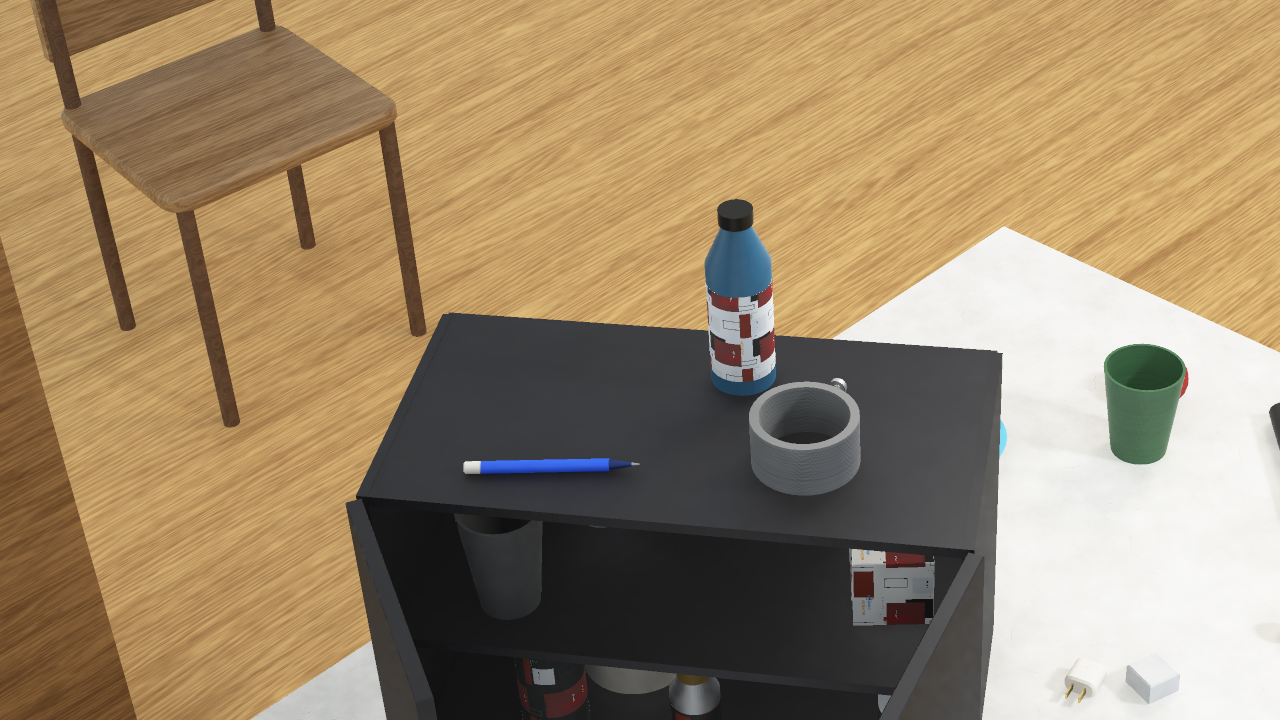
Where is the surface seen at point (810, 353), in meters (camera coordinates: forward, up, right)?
(2.016, 0.006, 0.151)

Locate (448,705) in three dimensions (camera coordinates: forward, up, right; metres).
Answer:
(2.147, -0.327, -0.181)

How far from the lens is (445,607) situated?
79.51 inches

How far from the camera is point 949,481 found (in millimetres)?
1863

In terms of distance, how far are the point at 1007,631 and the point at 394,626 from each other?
0.691 meters

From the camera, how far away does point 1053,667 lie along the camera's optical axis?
2.146 metres

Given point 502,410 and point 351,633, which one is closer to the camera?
point 502,410

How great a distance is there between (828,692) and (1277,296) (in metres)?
2.073

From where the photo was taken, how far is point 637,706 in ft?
6.984

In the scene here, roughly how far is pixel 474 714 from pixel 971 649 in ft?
1.767

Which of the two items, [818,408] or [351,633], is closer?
[818,408]

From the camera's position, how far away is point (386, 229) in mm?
4298

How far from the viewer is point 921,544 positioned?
5.915 feet

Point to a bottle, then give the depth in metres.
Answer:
(740, 304), 1.916 metres

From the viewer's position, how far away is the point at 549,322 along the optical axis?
2082 millimetres

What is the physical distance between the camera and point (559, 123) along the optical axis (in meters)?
4.570

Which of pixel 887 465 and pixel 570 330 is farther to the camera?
pixel 570 330

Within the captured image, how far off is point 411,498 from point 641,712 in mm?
368
